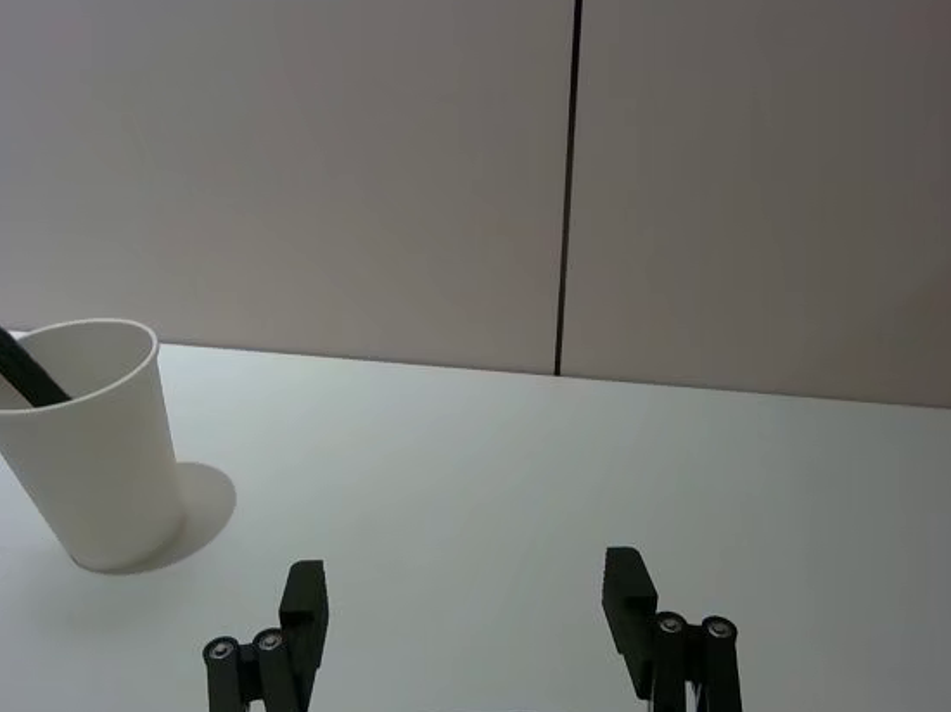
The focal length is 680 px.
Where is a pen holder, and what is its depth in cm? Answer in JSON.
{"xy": [90, 457], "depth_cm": 31.5}
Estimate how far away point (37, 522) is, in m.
0.40
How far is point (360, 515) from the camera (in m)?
0.40
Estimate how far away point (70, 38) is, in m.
0.44
